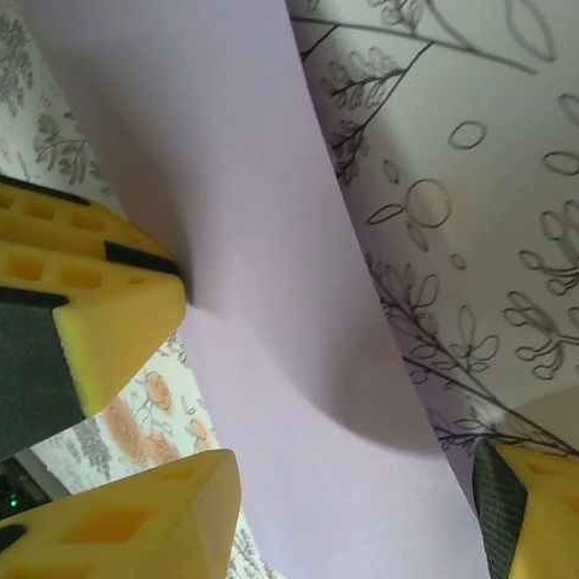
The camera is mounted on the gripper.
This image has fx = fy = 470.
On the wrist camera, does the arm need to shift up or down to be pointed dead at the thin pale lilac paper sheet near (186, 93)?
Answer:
For the jaws to point directly at the thin pale lilac paper sheet, the camera frame direction is up.
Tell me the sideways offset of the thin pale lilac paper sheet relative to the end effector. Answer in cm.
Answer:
The off-center distance of the thin pale lilac paper sheet from the gripper centerline is 4.3 cm to the left.
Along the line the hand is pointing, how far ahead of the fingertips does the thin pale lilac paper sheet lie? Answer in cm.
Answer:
The forward offset of the thin pale lilac paper sheet from the gripper's fingertips along the gripper's pointing direction is 5.9 cm.
